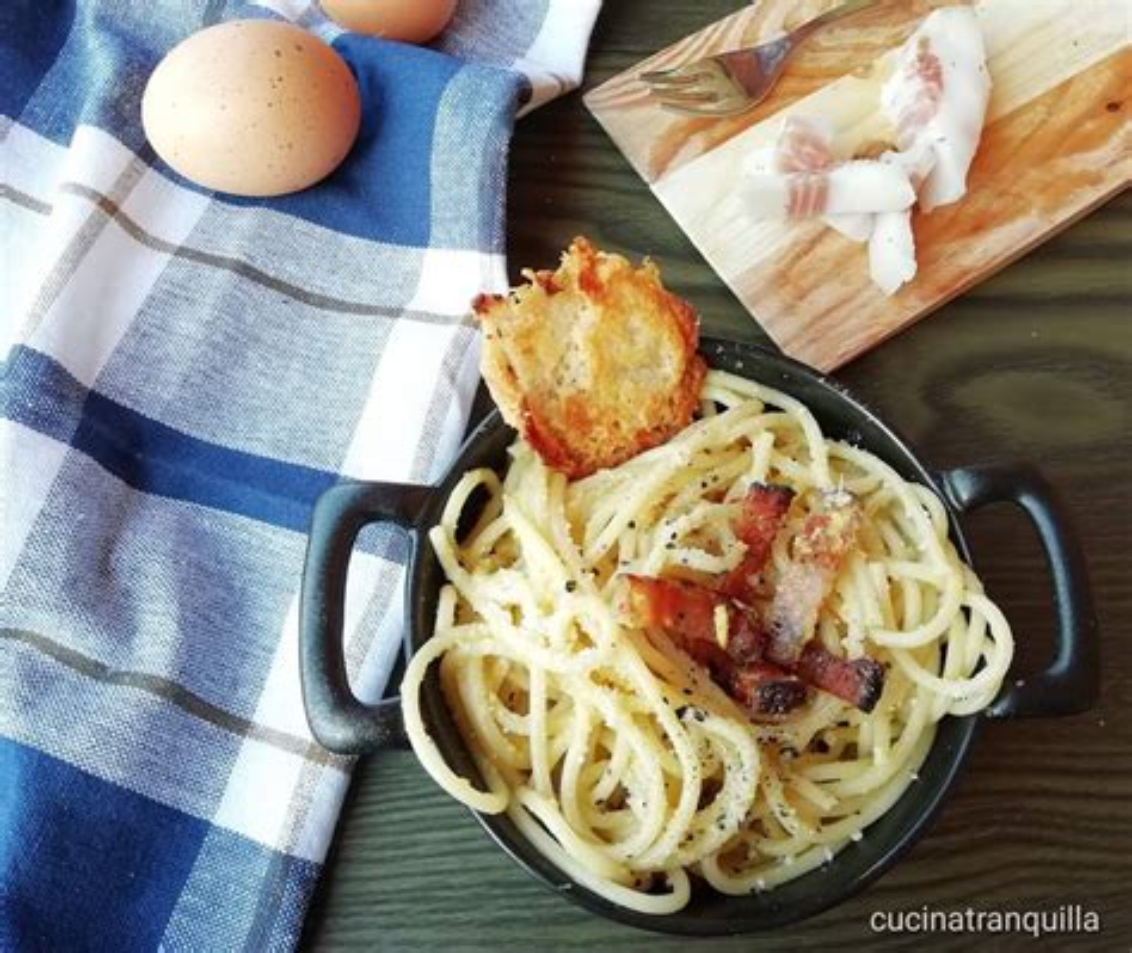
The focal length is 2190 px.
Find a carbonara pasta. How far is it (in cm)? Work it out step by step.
Position in the image: (646, 701)
Edge pixels: (402, 691), (1004, 619)
Span in the image = √((1004 − 402)² + (691 − 619)²) = 606 px
Actual span ≈ 15.1 cm
Distance = focal length × actual span / span in the image = 2190 × 15.1 / 606 = 54.6 cm
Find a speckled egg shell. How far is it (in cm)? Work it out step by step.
Position in the image: (251, 108)
Edge pixels: (142, 106), (359, 111)
Span in the image = √((359 − 142)² + (111 − 106)²) = 217 px
Actual span ≈ 6.4 cm
Distance = focal length × actual span / span in the image = 2190 × 6.4 / 217 = 64.6 cm
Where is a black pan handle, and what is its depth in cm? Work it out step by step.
Position in the image: (330, 607)
Edge pixels: (337, 751), (354, 483)
Span in the image = √((354 − 337)² + (751 − 483)²) = 269 px
Actual span ≈ 6.6 cm
Distance = focal length × actual span / span in the image = 2190 × 6.6 / 269 = 53.7 cm
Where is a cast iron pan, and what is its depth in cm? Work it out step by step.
Position in the image: (837, 421)
Edge pixels: (299, 636), (1094, 650)
Span in the image = √((1094 − 299)² + (650 − 636)²) = 795 px
Actual span ≈ 19.5 cm
Distance = focal length × actual span / span in the image = 2190 × 19.5 / 795 = 53.7 cm
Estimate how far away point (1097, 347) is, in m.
0.653
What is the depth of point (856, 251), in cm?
65.9
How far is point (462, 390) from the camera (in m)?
0.637
